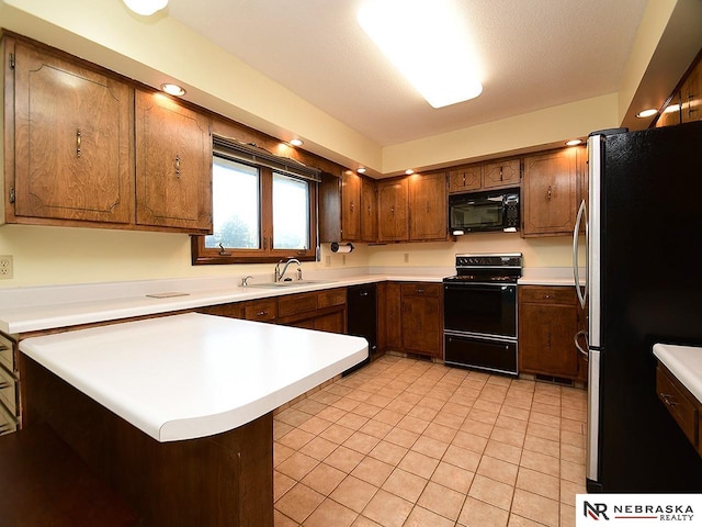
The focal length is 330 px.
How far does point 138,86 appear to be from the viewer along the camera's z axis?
1.92 meters

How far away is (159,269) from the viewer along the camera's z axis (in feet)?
7.45

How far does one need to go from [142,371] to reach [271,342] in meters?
0.35

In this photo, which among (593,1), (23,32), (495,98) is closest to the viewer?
(23,32)

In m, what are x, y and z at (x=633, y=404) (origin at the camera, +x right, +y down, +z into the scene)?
(1.26, 0.63, 1.45)

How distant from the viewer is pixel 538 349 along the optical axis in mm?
3002

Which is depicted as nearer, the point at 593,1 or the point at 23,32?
the point at 23,32

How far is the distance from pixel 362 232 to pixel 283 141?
146 centimetres

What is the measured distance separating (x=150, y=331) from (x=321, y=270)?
8.27 ft

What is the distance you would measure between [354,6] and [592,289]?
1.94m

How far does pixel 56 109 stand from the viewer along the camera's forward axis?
5.22 feet

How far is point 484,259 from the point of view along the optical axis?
370 centimetres

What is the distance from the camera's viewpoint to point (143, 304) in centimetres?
173

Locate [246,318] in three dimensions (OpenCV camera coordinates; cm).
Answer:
(-71, 38, 222)

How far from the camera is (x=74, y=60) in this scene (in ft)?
5.46

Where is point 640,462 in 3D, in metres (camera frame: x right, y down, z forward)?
(1.28, 0.88, 1.44)

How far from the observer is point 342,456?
76.0 inches

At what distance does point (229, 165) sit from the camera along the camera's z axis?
2.84 metres

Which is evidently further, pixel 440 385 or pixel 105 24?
pixel 440 385

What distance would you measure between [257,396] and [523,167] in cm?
356

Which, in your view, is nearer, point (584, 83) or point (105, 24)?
point (105, 24)

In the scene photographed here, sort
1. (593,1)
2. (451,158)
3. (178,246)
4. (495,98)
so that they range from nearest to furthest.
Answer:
1. (593,1)
2. (178,246)
3. (495,98)
4. (451,158)

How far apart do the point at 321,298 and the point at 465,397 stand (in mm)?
1473
